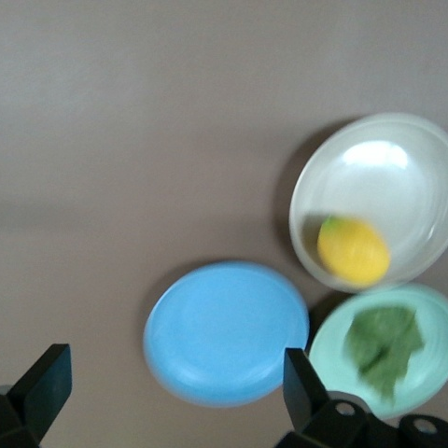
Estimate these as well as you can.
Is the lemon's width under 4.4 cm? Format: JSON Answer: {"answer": false}
